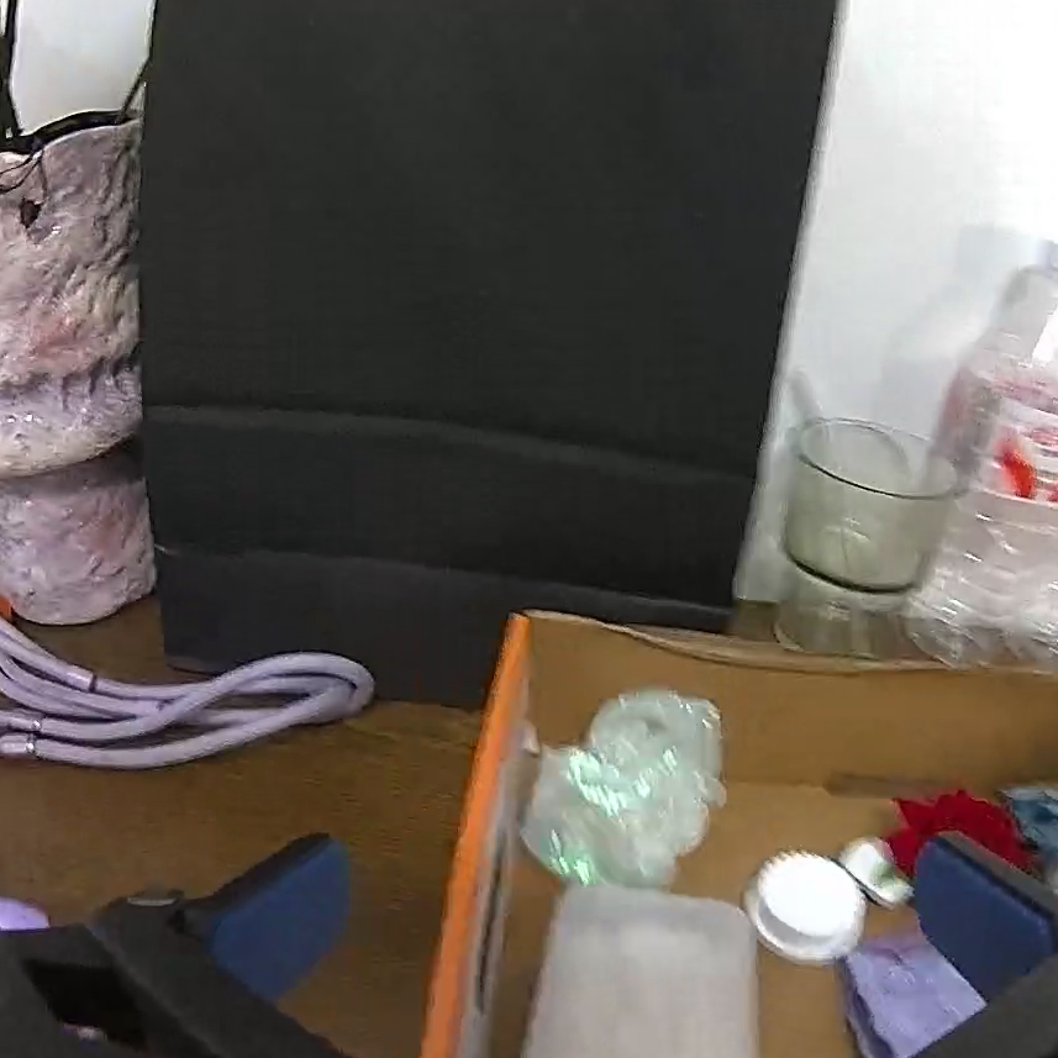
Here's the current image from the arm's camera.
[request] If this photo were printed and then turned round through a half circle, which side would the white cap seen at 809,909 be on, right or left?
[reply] left
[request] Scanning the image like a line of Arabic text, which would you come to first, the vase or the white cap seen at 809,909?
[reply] the white cap
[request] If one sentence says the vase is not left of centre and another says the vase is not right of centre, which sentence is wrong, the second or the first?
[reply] the first
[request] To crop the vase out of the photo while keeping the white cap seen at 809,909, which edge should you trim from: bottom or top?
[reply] top
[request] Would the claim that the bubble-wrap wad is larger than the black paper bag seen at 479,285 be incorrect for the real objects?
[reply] yes
